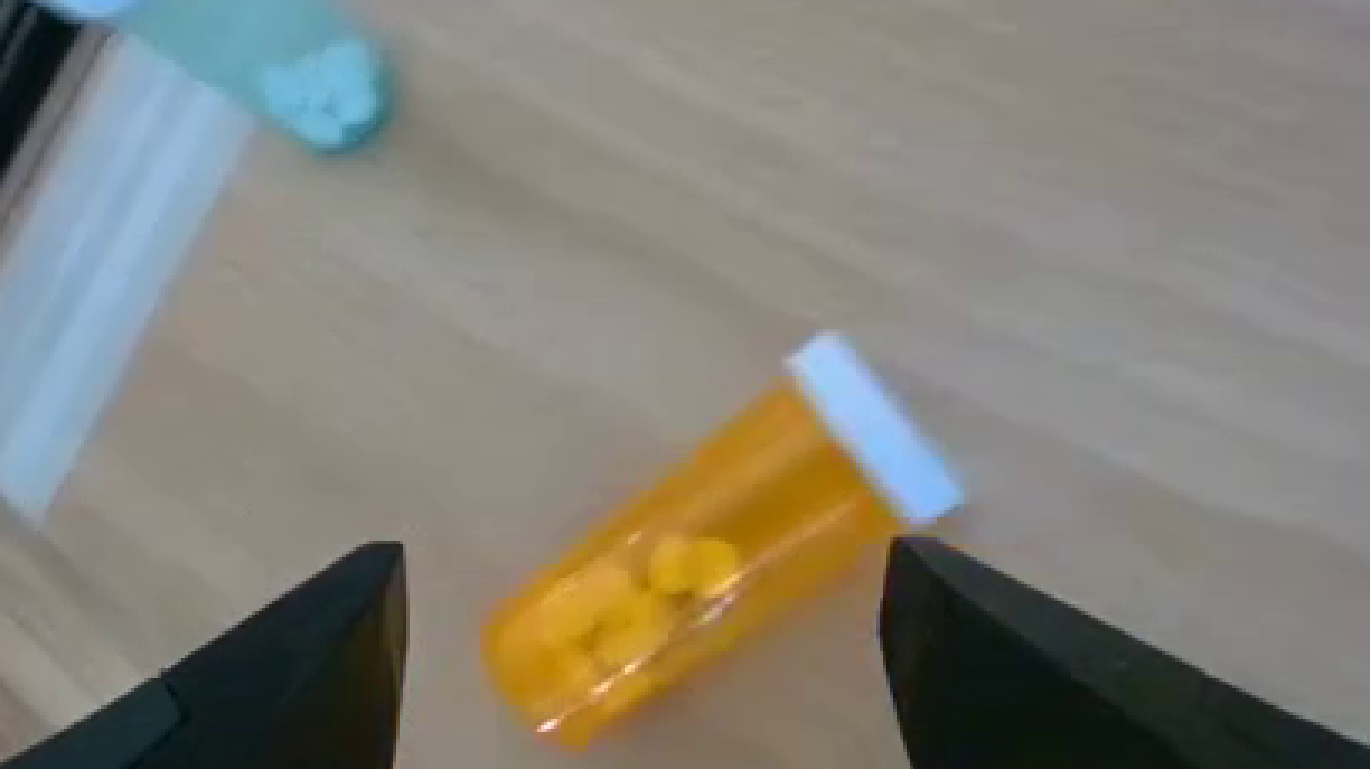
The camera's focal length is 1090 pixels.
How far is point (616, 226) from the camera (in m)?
0.169
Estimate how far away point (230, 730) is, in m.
0.066
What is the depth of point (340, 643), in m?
0.081
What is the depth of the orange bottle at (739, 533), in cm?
14.9
